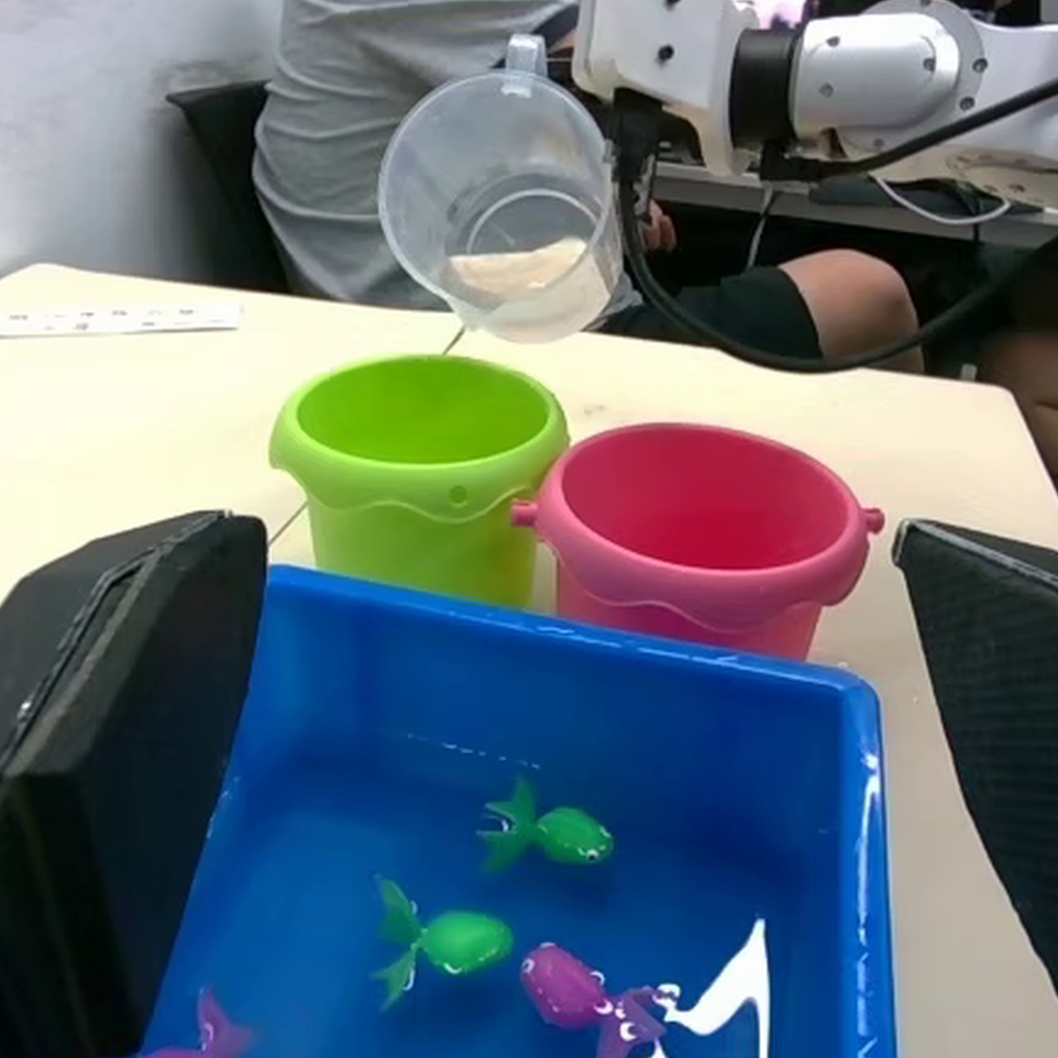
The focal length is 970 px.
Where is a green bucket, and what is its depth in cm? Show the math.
Location: (421, 472)
Opposite edges: (270, 438), (533, 491)
Size in pixels = √((533 - 270)² + (491 - 438)²) = 268 px
True size ≈ 10.2 cm
Depth = focal length · true size / size in pixels = 970 · 10.2 / 268 = 36.9 cm
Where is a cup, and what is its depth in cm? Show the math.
Location: (504, 196)
Opposite edges: (432, 94), (584, 325)
Size in pixels = √((584 - 432)² + (325 - 94)²) = 277 px
True size ≈ 10.9 cm
Depth = focal length · true size / size in pixels = 970 · 10.9 / 277 = 38.2 cm
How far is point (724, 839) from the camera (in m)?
0.289
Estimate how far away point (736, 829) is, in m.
0.287
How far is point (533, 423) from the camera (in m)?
0.390
